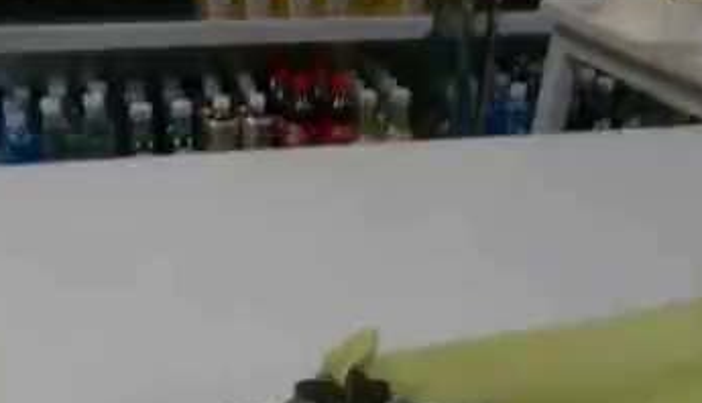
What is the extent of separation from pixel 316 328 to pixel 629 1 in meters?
0.95

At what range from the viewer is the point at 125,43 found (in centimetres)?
111.5

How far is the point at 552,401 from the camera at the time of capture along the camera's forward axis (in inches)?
11.83

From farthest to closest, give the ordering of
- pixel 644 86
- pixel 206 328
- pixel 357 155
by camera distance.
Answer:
pixel 644 86
pixel 357 155
pixel 206 328

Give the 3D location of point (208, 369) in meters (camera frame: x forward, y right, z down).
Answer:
(0.304, -0.066, 0.078)

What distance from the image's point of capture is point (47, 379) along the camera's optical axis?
0.944ft

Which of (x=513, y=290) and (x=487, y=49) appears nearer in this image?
(x=513, y=290)

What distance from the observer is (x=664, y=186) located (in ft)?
1.71

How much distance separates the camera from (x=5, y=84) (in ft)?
4.18

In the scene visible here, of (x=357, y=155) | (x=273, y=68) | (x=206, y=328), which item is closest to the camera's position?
(x=206, y=328)

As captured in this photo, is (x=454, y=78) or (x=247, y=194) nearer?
(x=247, y=194)

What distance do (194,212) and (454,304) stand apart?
17.8cm

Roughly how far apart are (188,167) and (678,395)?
34.2 cm

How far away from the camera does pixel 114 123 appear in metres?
1.22

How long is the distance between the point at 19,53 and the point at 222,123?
1.432ft

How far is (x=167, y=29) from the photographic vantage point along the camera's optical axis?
1.12m

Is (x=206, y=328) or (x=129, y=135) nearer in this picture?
(x=206, y=328)

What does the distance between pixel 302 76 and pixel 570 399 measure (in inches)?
42.03

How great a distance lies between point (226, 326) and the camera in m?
0.33

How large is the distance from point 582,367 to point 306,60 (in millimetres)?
1137

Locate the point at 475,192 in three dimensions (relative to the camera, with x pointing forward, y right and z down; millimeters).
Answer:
(488, 87, -6)

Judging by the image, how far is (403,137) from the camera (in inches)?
54.40

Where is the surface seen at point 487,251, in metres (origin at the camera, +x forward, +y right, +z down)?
(0.417, 0.082, 0.031)
